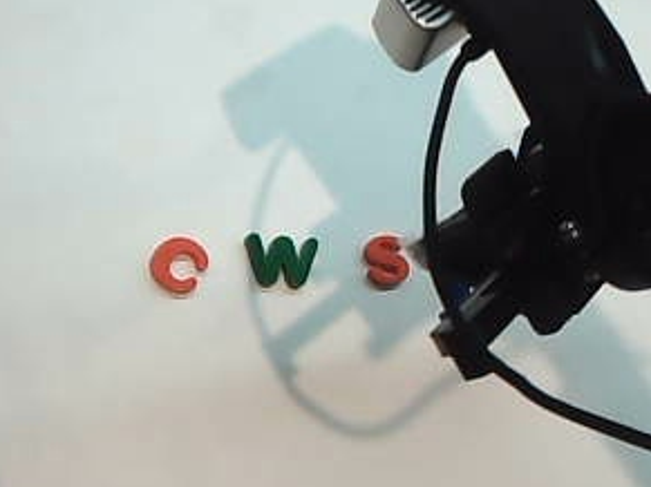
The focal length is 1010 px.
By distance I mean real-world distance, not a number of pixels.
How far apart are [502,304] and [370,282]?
0.605 feet

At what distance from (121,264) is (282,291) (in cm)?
7.0

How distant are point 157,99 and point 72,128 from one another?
0.039m

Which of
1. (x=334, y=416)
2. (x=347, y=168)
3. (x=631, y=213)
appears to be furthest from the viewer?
(x=347, y=168)

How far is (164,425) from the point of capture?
43.5 cm

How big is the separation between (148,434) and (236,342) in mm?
54

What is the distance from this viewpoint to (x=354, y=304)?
0.474m

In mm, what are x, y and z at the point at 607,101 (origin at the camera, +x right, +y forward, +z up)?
(86, 305, 44)

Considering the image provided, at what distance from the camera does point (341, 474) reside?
0.451 meters

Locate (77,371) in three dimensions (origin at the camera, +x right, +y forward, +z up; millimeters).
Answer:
(-100, 431, -53)

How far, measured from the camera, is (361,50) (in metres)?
0.510

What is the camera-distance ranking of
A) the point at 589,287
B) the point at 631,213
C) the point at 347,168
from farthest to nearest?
the point at 347,168 → the point at 589,287 → the point at 631,213

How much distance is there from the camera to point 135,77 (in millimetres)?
471

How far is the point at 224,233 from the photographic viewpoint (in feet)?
1.523

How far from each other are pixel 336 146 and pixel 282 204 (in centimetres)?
4.1

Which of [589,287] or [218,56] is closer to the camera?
[589,287]

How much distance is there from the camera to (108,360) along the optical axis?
1.428 feet

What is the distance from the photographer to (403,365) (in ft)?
1.554

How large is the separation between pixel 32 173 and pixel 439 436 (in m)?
0.212

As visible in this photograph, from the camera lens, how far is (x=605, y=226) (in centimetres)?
30.3

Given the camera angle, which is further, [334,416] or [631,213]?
[334,416]

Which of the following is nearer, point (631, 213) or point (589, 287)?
point (631, 213)

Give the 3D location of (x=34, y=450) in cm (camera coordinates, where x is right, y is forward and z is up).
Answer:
(-11.4, 41.8, -8.2)
